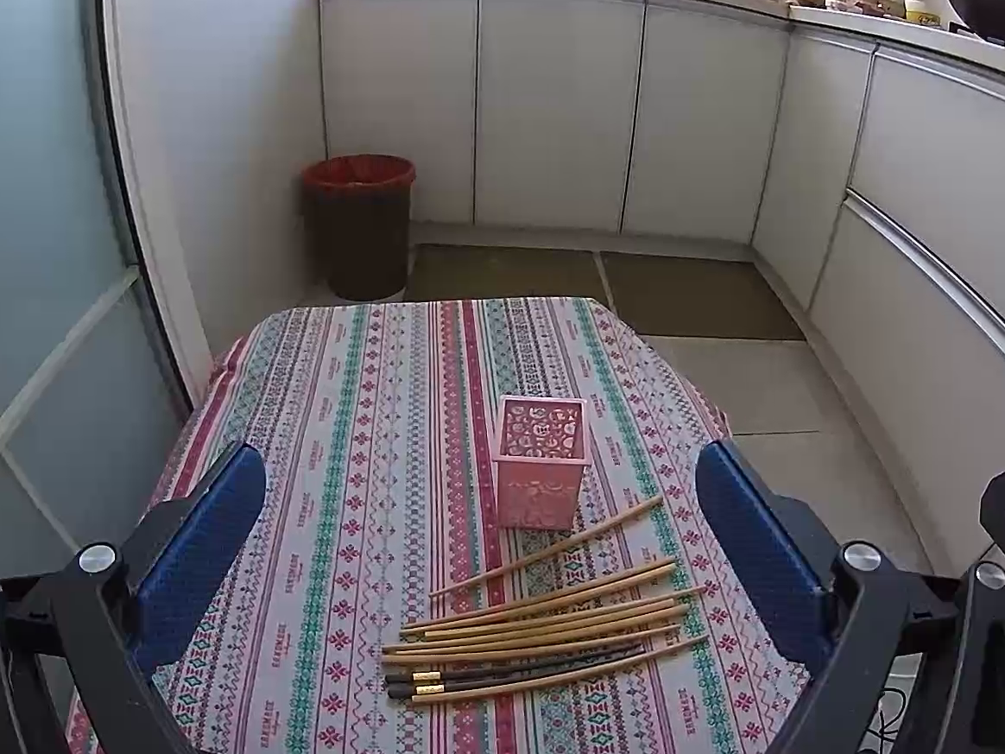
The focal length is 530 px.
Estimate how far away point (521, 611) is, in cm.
37.4
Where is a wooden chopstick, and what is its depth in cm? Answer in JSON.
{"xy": [601, 528], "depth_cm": 44.7}
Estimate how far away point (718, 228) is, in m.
1.403
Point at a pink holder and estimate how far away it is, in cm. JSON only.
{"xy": [538, 430], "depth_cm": 45.0}
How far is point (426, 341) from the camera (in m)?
0.685
